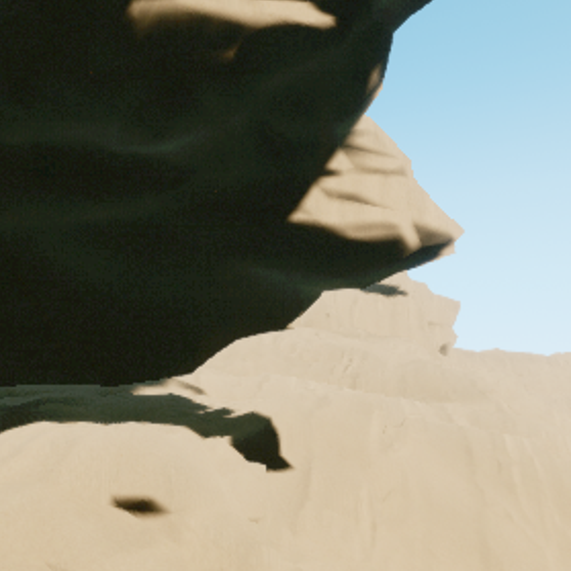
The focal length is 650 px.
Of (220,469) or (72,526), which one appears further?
(220,469)

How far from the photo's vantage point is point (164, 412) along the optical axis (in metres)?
14.6

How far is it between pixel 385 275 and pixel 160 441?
17.2ft

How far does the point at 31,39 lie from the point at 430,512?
10531 millimetres

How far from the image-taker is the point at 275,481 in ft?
36.7

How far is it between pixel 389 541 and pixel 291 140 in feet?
22.6

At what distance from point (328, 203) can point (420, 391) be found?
23.3 metres

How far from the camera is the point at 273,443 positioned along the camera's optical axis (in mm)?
11866

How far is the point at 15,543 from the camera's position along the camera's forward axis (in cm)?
552

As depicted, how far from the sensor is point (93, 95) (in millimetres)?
8368

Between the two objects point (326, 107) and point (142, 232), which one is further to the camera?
point (142, 232)

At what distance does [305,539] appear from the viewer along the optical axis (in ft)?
33.3

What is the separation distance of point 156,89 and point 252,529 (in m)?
5.44

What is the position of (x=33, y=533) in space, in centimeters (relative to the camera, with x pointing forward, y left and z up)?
(573, 217, -207)

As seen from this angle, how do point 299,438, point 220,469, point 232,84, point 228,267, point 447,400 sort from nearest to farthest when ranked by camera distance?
point 232,84, point 220,469, point 228,267, point 299,438, point 447,400

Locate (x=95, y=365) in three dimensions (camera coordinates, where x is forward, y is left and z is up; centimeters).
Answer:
(1184, 349, -137)

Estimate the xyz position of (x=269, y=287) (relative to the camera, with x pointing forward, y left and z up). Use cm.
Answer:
(1170, 34, 4)

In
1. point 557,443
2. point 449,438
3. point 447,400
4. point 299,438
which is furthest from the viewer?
point 447,400

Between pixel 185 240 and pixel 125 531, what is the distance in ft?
16.8

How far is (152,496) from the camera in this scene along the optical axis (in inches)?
275

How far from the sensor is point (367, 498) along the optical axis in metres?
12.2

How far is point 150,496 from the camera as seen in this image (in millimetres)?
6978
